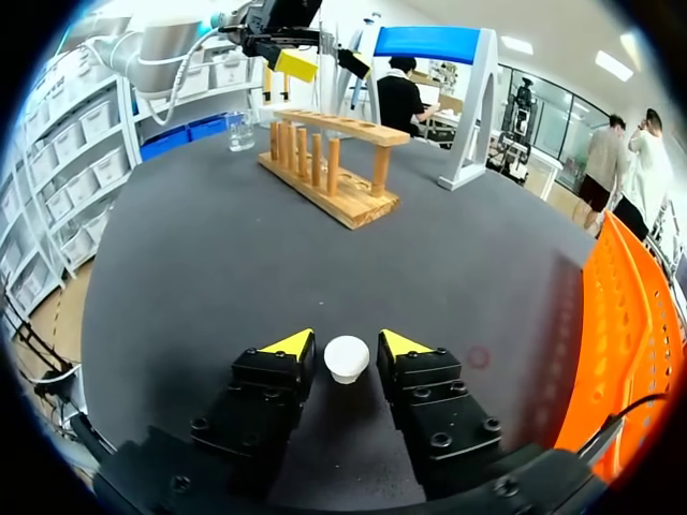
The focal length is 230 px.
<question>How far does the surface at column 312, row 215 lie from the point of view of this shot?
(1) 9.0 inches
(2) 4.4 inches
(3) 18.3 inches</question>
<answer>(1) 9.0 inches</answer>
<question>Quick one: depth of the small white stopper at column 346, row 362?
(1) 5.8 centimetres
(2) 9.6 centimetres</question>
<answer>(2) 9.6 centimetres</answer>
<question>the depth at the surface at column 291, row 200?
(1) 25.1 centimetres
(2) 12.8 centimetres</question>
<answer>(1) 25.1 centimetres</answer>
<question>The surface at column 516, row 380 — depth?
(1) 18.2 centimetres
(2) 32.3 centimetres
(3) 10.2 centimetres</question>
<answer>(3) 10.2 centimetres</answer>
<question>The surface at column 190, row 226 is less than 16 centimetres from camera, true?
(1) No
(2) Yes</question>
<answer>(1) No</answer>
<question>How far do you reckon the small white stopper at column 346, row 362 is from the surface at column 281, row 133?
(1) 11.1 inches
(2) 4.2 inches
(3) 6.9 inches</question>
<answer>(1) 11.1 inches</answer>
